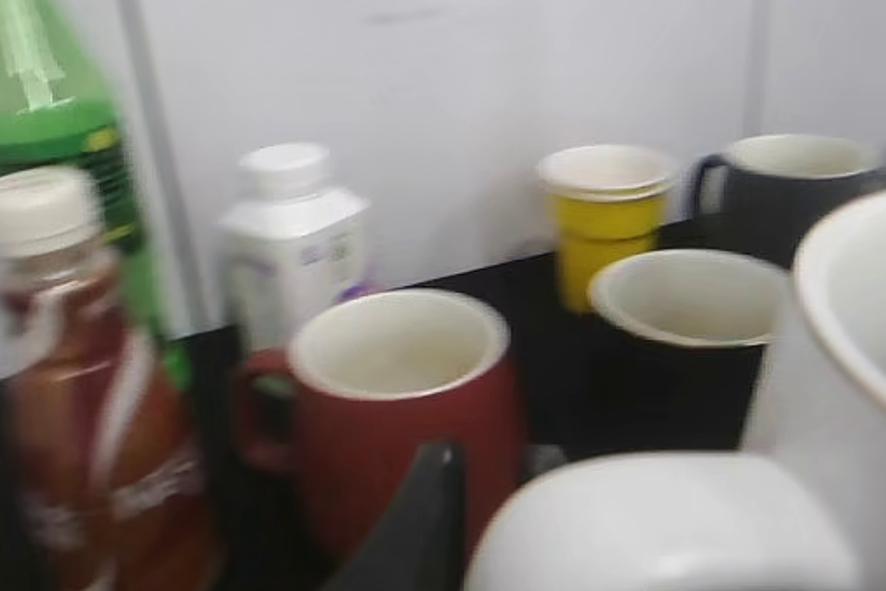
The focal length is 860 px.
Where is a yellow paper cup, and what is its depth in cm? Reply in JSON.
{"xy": [606, 190], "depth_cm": 46.0}
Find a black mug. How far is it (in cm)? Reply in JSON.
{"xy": [789, 178], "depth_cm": 45.6}
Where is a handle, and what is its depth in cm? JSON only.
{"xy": [269, 454], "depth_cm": 35.2}
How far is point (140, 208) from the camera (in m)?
0.37
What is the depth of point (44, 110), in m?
0.33
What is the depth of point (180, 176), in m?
0.45
